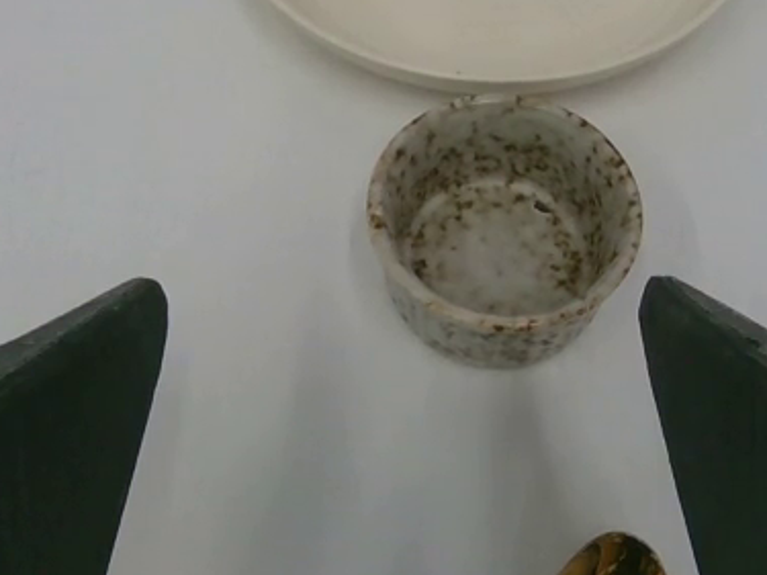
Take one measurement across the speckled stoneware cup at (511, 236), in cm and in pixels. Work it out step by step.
Actual span ≈ 7.1 cm
Edges: (404, 129), (592, 317)
Span in pixels = √((592 − 404)² + (317 − 129)²) = 266 px
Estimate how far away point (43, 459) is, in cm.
10.1
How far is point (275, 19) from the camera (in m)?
0.299
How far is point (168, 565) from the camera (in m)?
0.199
